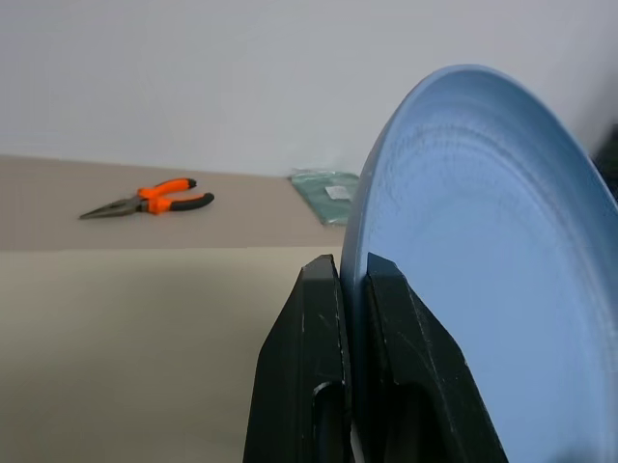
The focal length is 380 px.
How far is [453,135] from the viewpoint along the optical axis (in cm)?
15.6

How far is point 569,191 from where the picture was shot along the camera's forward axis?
200mm

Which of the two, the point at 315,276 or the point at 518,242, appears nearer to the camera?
the point at 315,276

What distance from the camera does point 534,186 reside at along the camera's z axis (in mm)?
193

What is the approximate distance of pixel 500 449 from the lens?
5.6cm

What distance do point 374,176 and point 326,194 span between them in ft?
1.86

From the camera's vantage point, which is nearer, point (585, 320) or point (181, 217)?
point (585, 320)

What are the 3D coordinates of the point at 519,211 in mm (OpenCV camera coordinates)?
(101, -10, 184)

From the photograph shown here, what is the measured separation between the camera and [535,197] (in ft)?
0.63

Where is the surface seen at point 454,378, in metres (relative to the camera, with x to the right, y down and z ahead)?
(0.023, 0.024, 0.061)

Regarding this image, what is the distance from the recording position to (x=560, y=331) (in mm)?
181

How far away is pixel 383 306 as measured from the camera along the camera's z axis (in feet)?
0.23

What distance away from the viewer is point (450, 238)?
0.15 m

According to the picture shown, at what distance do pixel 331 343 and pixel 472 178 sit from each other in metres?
0.13

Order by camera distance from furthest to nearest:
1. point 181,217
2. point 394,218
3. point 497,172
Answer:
point 181,217, point 497,172, point 394,218

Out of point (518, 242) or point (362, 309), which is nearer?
point (362, 309)

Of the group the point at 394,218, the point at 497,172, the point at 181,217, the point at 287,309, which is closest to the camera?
the point at 287,309

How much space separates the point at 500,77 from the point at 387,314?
144 mm

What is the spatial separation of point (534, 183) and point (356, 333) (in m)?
0.16

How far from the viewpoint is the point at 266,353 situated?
67mm

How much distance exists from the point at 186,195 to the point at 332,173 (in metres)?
0.29

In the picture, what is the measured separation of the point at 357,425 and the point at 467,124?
13.6cm

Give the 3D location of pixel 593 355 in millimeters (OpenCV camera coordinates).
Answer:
(141, 61, 187)
